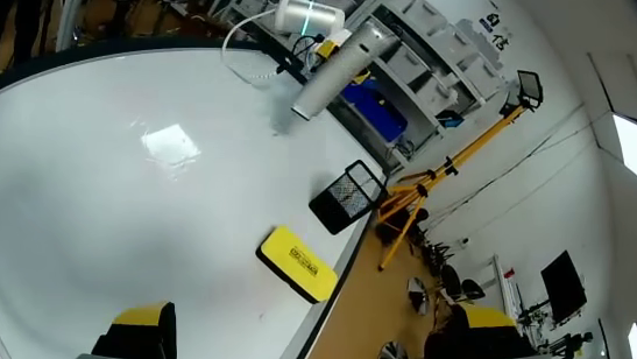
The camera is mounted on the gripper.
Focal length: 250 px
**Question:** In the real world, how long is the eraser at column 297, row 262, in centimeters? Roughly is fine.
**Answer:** Around 11 cm.

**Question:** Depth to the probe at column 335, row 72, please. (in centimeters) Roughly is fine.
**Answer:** Around 32 cm.

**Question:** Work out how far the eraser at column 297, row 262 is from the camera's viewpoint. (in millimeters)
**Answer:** Around 301 mm.

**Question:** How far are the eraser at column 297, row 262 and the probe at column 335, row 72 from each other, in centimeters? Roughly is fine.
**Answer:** Around 27 cm.

